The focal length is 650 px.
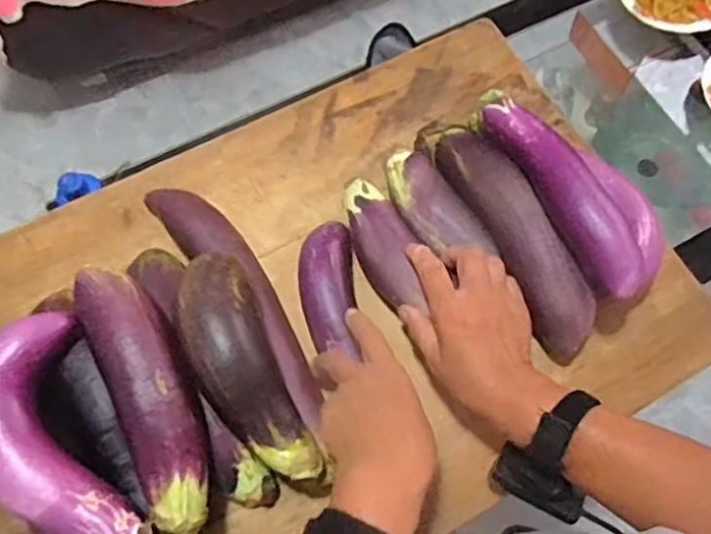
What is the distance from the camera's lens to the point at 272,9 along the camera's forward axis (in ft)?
5.297

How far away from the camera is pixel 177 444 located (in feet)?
1.511

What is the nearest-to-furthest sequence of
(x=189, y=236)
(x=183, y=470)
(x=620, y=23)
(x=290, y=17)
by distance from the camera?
(x=183, y=470) → (x=189, y=236) → (x=620, y=23) → (x=290, y=17)

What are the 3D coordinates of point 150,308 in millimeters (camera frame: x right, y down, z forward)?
(-154, 31, 493)

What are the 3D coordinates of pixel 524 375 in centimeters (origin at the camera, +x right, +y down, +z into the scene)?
(12.6, 8.1, 48.0)

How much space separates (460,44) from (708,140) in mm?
664

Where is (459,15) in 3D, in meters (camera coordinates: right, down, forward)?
(0.269, -0.650, 1.671)

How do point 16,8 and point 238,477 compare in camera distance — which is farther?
point 16,8

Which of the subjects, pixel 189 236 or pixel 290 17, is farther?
pixel 290 17

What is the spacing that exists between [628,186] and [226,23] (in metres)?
1.281

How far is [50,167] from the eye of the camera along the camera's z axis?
4.992ft

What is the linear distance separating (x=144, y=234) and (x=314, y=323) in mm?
196

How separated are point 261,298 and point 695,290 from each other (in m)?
0.386

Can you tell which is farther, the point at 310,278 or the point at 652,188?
the point at 652,188

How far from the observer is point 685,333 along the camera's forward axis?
55.9cm

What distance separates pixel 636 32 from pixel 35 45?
117.9 cm

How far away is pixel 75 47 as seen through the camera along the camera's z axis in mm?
1405

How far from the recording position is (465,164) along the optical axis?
0.583m

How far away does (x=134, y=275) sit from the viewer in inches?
21.98

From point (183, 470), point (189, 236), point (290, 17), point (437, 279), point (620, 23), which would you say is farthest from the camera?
point (290, 17)

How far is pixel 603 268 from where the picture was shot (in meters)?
0.505

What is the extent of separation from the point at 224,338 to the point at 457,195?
242 mm

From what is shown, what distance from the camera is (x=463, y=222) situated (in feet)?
1.851
